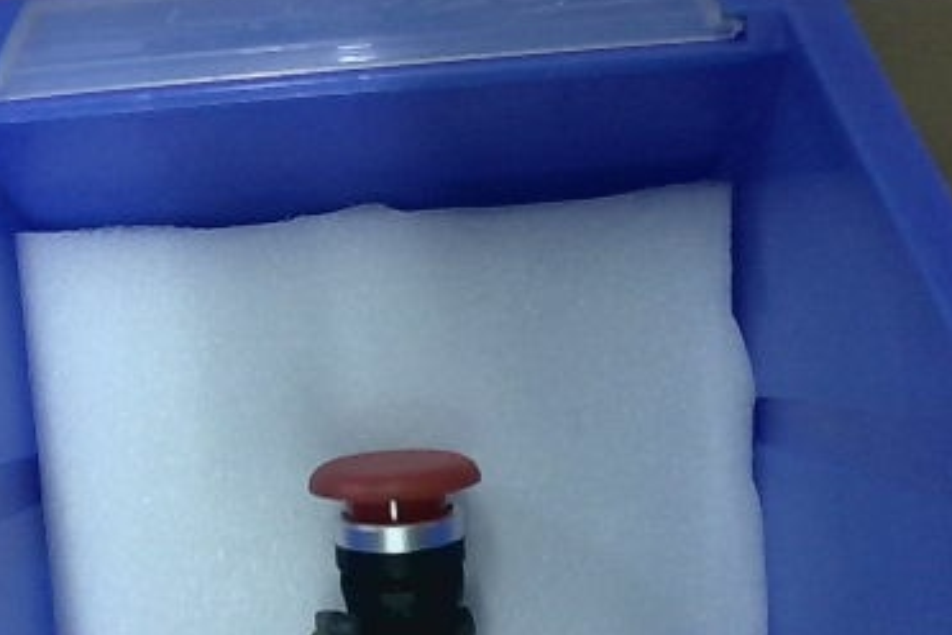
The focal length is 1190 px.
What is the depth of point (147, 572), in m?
0.289
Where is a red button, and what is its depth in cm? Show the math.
Location: (387, 485)
Edges: (313, 492), (474, 482)
Span in pixels = √((474 − 313)² + (492 − 482)²) = 161 px
True span ≈ 3.5 cm
Depth = focal length × true span ÷ span in pixels = 1190 × 3.5 ÷ 161 = 25.9 cm
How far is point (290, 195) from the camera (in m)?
0.278
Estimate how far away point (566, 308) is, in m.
0.284
